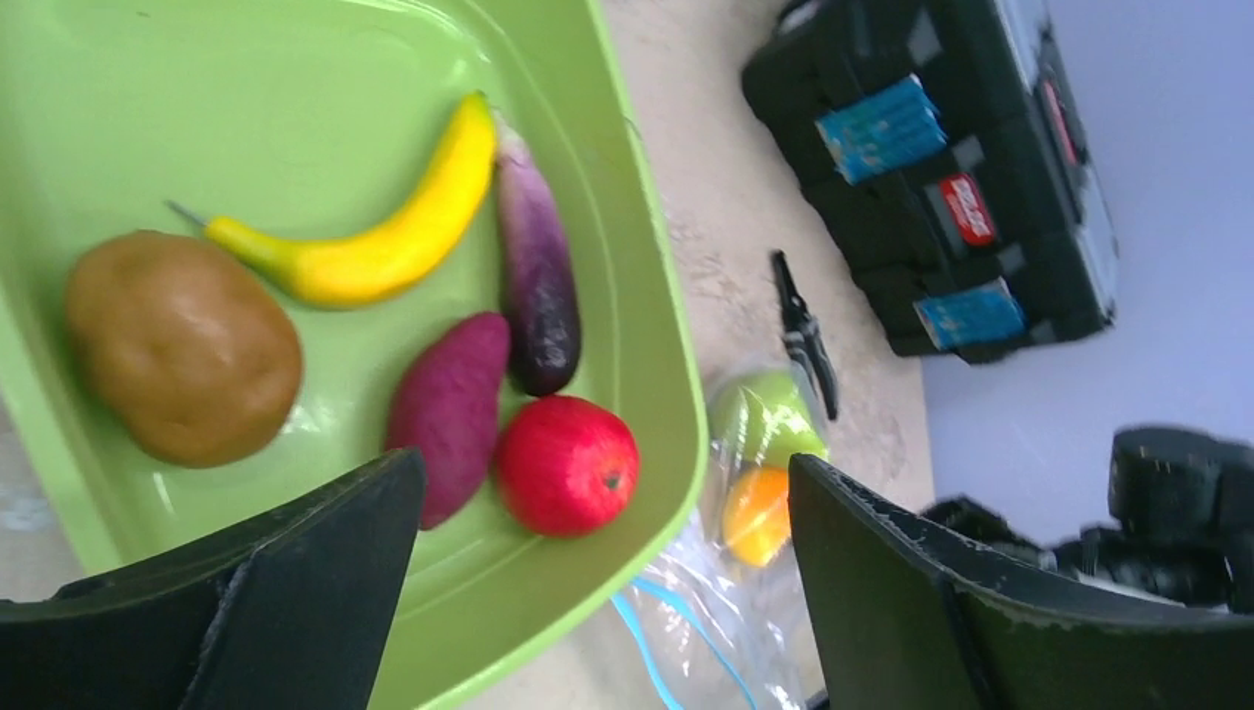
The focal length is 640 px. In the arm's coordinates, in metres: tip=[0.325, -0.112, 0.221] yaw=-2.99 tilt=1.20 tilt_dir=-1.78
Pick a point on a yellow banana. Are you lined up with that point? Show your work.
Yellow banana: pixel (346, 272)
Going straight down, the gripper lands at: (311, 477)
Gap right in the image ≈ -0.004 m
Gap up in the image ≈ 0.093 m
Image right, in the arm's axes = (cos(yaw), sin(yaw)) = (cos(-2.99), sin(-2.99)) = (-0.989, -0.151)
Image up, in the arm's axes = (-sin(yaw), cos(yaw)) = (0.151, -0.989)
Move = gap right × image right + gap up × image up = -0.004 × (-0.989, -0.151) + 0.093 × (0.151, -0.989) = (0.018, -0.091) m
New position = tip + move = (0.325, -0.112) + (0.018, -0.091) = (0.343, -0.203) m
Length of the move = √(0.018² + (-0.091)²) = 0.093 m
Lined up (within 0.02 m)? 0.093 ≥ 0.02, so no
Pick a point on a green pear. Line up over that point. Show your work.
Green pear: pixel (763, 407)
Going straight down, the gripper lands at: (311, 477)
Gap right in the image ≈ 0.282 m
Gap up in the image ≈ 0.057 m
Image right, in the arm's axes = (cos(yaw), sin(yaw)) = (cos(-2.99), sin(-2.99)) = (-0.989, -0.151)
Image up, in the arm's axes = (-sin(yaw), cos(yaw)) = (0.151, -0.989)
Move = gap right × image right + gap up × image up = 0.282 × (-0.989, -0.151) + 0.057 × (0.151, -0.989) = (-0.270, -0.099) m
New position = tip + move = (0.325, -0.112) + (-0.270, -0.099) = (0.055, -0.211) m
Length of the move = √((-0.270)² + (-0.099)²) = 0.288 m
Lined up already (within 0.02 m)? 0.288 ≥ 0.02, so no
